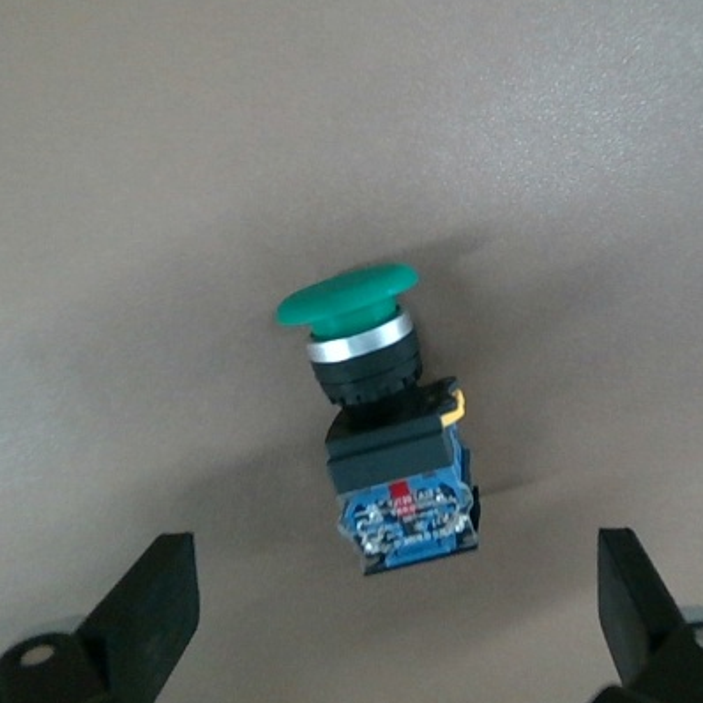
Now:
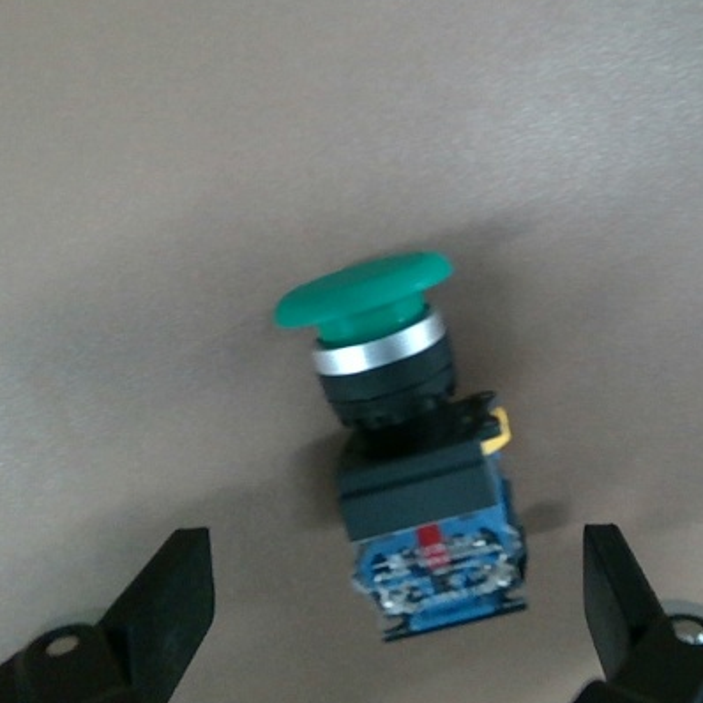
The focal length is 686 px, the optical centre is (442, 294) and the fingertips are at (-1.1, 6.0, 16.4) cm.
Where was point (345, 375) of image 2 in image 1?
[332, 362]
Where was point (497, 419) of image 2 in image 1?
[455, 398]
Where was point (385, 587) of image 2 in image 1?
[365, 531]
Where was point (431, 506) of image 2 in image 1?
[401, 466]
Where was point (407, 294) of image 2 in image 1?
[382, 298]
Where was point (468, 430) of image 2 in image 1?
[431, 406]
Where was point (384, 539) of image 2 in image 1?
[363, 493]
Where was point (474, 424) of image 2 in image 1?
[436, 402]
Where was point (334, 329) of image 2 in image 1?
[324, 326]
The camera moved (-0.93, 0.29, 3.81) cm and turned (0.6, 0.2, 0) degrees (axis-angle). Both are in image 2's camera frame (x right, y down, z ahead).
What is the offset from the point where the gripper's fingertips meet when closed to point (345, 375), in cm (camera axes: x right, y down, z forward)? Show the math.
Same point in image 1: (332, 362)
Lens distortion: small, but the parallax is too slight for a reliable depth
Depth ≈ 14.5 cm
Right of the camera = (x − centre x) × depth ÷ focal length = (345 − 442) × 14.5 ÷ 686 = -2.1 cm
Down from the camera = (y − centre y) × depth ÷ focal length = (375 − 294) × 14.5 ÷ 686 = 1.7 cm
From the fingertips = (right, down, depth) − fingertips = (-2.1, 1.7, 14.5) − (-1.1, 6.0, 16.4) = (-1.0, -4.3, -1.9) cm
Would the fingertips close on that exact spot? no
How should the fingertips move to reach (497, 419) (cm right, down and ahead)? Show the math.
Same point in image 1: (455, 398)
Lens distortion: small
Without the rotation = (455, 398) rotated by (-0.6, -0.2, 0) degrees = (453, 405)
Parallax in x = 453 − 497 = -44 px
Pixels from centre = 453 − 442 = 11 px
Depth = (focal length × move right − pixels from centre × move ahead) ÷ parallax = (686 × (-0.93) − 11 × 3.81) ÷ (-44) = (-637.98 − 41.91) ÷ (-44) = -679.89 ÷ (-44) = 15.5 cm
Right of the camera = (x − centre x) × depth ÷ focal length = (497 − 442) × 15.5 ÷ 686 = 1.2 cm
Down from the camera = (y − centre y) × depth ÷ focal length = (419 − 294) × 15.5 ÷ 686 = 2.8 cm
From the fingertips = (right, down, depth) − fingertips = (1.2, 2.8, 15.5) − (-1.1, 6.0, 16.4) = (2.3, -3.2, -0.9) cm
Would the fingertips close on that exact spot? no
